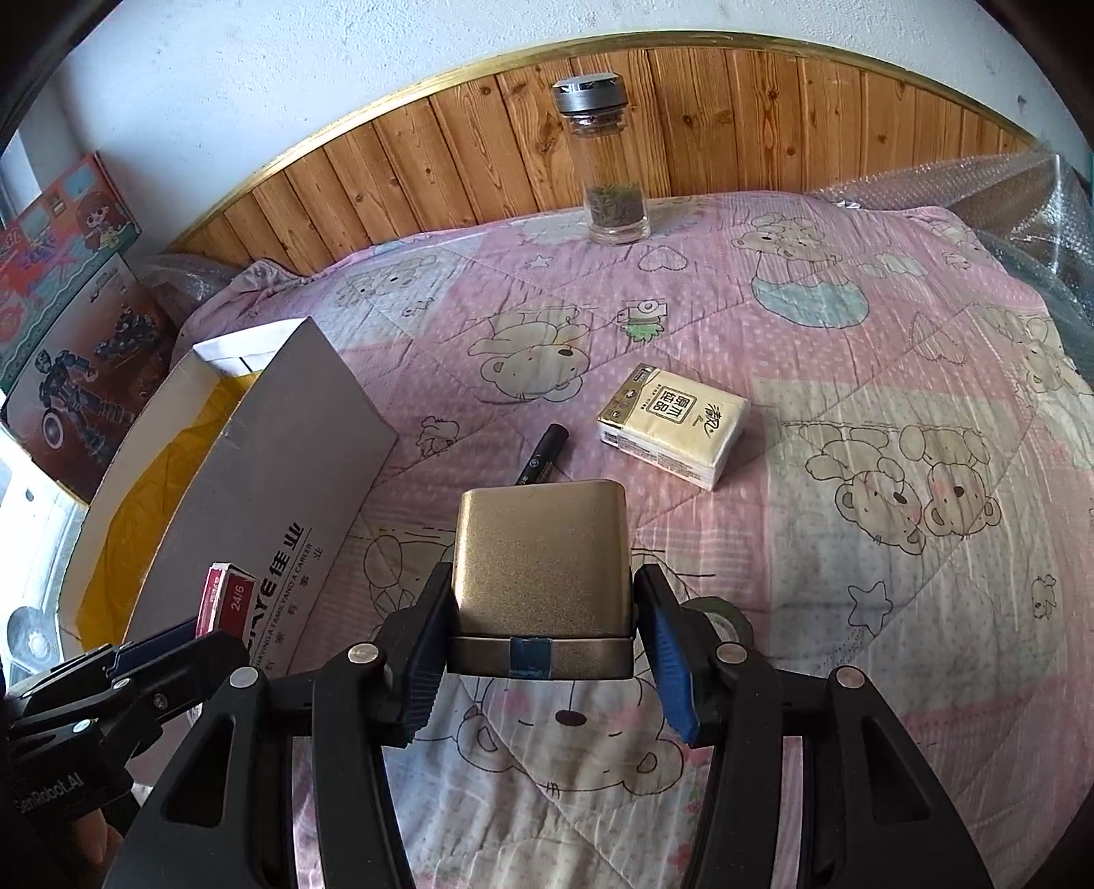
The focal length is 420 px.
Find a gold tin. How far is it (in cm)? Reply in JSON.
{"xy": [541, 548], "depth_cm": 10.2}
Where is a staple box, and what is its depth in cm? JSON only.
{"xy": [223, 602], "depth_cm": 10.4}
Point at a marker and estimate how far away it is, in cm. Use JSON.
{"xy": [541, 455], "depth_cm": 24.6}
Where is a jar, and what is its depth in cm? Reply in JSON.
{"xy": [609, 165], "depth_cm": 33.1}
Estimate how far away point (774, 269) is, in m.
0.31
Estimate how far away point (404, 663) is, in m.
0.07
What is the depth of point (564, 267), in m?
0.39
